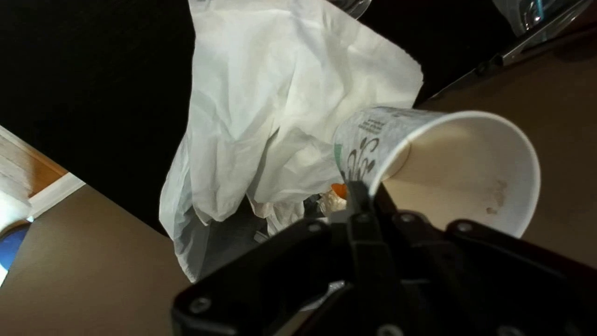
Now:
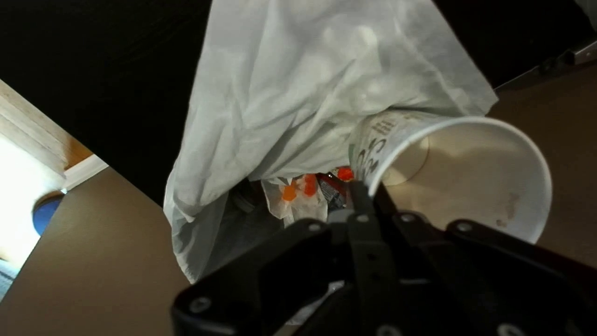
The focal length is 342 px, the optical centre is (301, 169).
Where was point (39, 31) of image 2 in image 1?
[17, 62]
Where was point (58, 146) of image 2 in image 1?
[20, 173]
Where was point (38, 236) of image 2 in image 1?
[6, 271]
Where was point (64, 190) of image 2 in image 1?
[30, 218]
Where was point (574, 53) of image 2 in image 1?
[502, 56]
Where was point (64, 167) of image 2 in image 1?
[28, 194]
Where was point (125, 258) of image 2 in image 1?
[106, 279]
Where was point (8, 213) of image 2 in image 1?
out of view
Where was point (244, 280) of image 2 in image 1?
on the gripper
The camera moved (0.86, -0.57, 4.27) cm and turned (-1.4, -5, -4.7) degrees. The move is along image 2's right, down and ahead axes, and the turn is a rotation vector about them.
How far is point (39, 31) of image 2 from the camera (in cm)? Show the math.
Same point in image 1: (17, 62)
Lens distortion: small
Corrected for the turn = (17, 62) rotated by (1.4, 5, 4.7) degrees = (71, 39)
Shift in x = 71 - 39 = 32 px
Pixels from centre = 71 - 301 = -230 px
Depth = (focal length * move right - pixels from centre * move ahead) / shift = (342 * 0.86 - (-230) * 4.27) / 32 = (294.12 - (-982.1)) / 32 = 1276.22 / 32 = 39.9 cm
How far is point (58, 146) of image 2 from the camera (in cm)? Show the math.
Same point in image 1: (20, 173)
Lens distortion: small
Corrected for the turn = (20, 173) rotated by (1.4, 5, 4.7) degrees = (67, 144)
Shift in x = 67 - 58 = 9 px, too small to triangulate
Depth: about 126.9 cm
